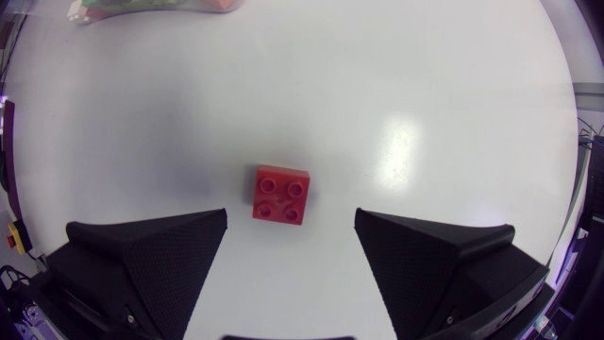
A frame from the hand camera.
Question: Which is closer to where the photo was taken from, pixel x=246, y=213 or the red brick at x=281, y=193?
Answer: the red brick at x=281, y=193

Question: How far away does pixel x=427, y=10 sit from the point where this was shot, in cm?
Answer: 12.6cm

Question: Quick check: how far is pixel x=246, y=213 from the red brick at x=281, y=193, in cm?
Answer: 3.9cm

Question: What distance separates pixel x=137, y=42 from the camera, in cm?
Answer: 12.9cm

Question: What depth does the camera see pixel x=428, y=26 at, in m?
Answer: 0.128m

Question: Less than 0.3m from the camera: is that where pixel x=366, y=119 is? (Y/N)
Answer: Y

